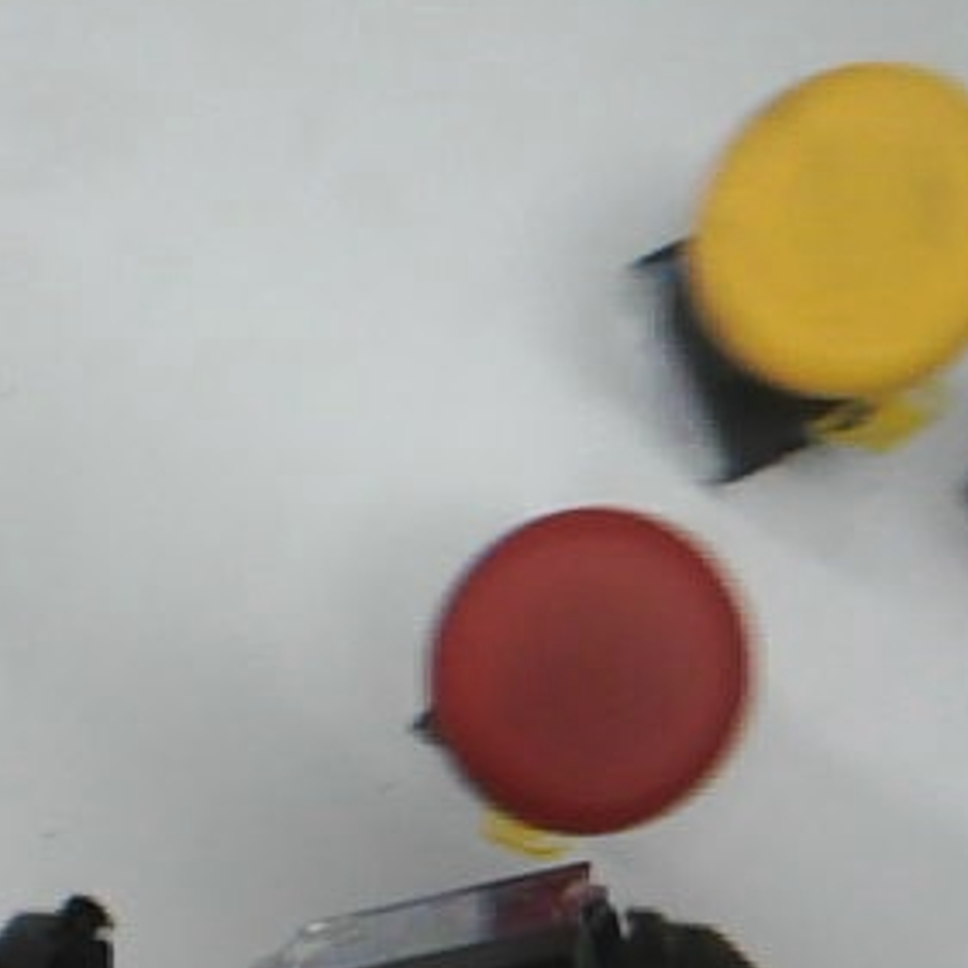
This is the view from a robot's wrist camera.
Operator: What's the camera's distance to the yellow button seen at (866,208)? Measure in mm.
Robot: Somewhere near 196 mm.
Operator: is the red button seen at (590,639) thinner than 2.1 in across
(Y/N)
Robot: Y
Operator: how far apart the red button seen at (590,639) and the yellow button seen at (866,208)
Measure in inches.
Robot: Looks like 2 in.
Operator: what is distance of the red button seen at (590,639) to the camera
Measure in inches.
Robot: About 8 in.
